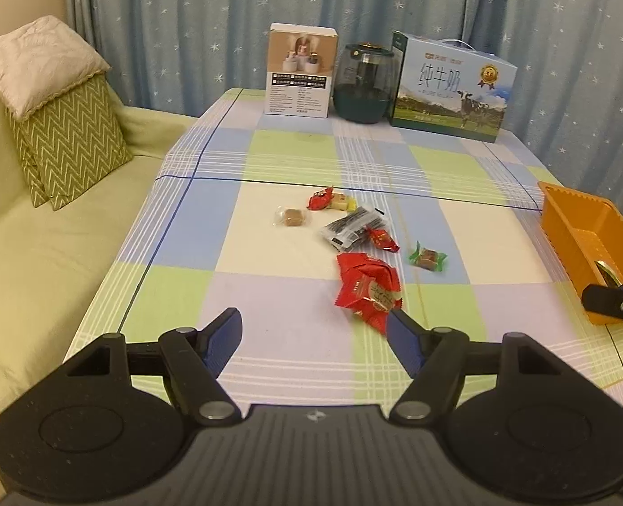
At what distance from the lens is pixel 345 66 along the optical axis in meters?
0.59

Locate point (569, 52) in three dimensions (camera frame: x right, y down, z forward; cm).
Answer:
(72.5, -54.6, 59.9)

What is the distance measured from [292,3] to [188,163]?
66.6 centimetres

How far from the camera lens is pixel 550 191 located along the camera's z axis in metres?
0.45

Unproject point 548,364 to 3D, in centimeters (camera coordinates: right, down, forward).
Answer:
(6.3, 3.1, 7.0)

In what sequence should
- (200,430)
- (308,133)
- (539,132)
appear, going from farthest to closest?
(539,132) > (308,133) > (200,430)

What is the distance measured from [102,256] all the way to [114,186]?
1.042ft

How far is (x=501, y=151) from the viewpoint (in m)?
0.66

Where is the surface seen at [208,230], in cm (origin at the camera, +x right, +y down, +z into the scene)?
(-12.5, -2.6, 39.2)

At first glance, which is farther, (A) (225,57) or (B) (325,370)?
(A) (225,57)

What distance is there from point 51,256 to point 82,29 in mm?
979

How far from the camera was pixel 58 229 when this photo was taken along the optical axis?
80.1 centimetres

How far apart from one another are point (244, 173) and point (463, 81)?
505 millimetres

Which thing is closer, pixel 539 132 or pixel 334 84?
pixel 334 84

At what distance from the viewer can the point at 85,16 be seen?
0.87m

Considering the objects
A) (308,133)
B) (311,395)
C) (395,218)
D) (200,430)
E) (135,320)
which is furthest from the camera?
(308,133)

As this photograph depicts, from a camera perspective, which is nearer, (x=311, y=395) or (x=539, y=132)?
(x=311, y=395)

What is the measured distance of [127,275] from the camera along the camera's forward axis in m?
0.33

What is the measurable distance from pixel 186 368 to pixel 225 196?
38.8cm

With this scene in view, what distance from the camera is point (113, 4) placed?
2.815 feet

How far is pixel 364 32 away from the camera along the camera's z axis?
805mm

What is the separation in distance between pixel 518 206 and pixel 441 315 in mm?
319

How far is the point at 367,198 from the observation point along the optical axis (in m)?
0.47
